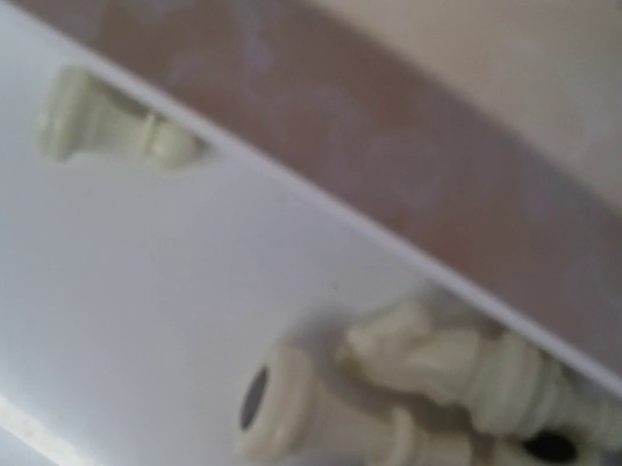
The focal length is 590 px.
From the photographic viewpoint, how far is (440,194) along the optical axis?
0.338 ft

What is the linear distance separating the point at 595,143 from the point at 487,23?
0.098 feet

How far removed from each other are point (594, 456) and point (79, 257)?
3.81 inches

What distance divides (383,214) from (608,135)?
0.150ft

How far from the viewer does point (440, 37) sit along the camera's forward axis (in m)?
0.10

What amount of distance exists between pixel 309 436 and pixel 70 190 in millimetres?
56

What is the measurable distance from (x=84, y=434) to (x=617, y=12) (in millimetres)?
126

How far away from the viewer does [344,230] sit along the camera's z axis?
0.10m

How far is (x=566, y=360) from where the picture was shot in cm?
9.7

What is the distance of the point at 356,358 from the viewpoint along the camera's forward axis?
9.8 centimetres

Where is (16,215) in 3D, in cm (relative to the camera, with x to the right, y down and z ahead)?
(-5.0, -0.3, 9.5)

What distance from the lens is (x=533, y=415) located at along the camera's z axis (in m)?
0.10

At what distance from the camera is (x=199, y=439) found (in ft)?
0.33

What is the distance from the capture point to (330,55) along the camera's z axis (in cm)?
10.0

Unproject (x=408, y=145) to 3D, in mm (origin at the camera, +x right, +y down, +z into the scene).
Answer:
(17, -15, 102)

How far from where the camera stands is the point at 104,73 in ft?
0.30

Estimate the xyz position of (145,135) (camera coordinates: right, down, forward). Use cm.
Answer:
(-2.7, -1.6, 9.3)

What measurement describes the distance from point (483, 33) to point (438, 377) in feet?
0.20
